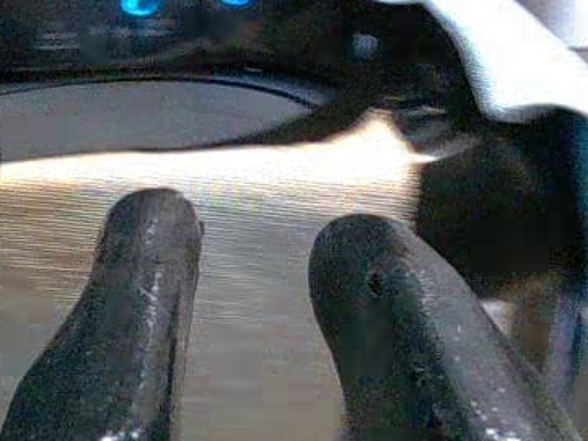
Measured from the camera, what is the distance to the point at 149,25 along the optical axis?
2.105 ft

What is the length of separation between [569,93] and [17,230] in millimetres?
226

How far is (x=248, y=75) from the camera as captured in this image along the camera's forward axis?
67.5 centimetres

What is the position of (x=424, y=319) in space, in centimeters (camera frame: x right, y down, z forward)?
(1.3, 1.0, 7.1)

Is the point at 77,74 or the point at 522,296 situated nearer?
the point at 522,296

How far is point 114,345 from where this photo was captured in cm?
6.4

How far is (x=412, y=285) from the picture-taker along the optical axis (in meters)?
0.075

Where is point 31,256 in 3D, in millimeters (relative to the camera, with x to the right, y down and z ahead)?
(-108, 15, 259)

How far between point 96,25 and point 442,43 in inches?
16.85

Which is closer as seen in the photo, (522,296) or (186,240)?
(186,240)

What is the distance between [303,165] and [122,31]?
44.3cm

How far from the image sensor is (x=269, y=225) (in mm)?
268

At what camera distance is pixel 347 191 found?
270mm

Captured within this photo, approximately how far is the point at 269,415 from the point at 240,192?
4.13 inches

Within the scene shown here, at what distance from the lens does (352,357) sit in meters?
0.089

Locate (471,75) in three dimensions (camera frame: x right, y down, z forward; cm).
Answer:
(7.7, -6.4, 29.6)

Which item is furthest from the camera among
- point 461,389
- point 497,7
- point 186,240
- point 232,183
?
point 497,7

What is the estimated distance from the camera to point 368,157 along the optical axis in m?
0.280

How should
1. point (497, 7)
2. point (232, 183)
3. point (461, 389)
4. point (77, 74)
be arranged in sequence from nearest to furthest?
point (461, 389) < point (232, 183) < point (497, 7) < point (77, 74)

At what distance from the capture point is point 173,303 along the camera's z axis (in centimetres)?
7.2

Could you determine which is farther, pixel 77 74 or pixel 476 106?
pixel 77 74

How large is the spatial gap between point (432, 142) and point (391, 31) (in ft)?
0.510

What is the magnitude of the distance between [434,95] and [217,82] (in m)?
0.417
